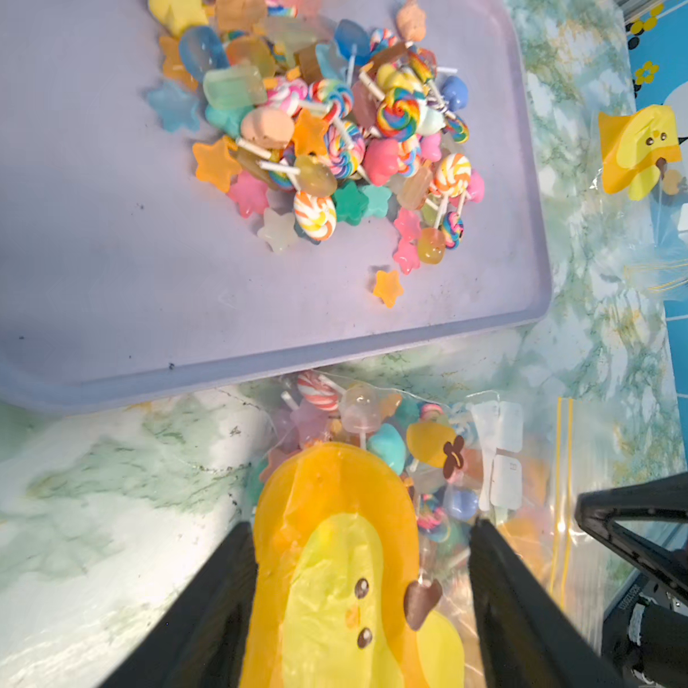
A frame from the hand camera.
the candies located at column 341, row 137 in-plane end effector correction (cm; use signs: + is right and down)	[-0.8, -7.8]
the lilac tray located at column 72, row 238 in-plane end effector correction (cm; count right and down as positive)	[-11.1, -4.8]
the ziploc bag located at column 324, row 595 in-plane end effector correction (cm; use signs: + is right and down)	[-1.4, 8.9]
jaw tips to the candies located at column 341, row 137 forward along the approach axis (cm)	16.3
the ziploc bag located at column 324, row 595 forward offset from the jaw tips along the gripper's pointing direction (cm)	3.8
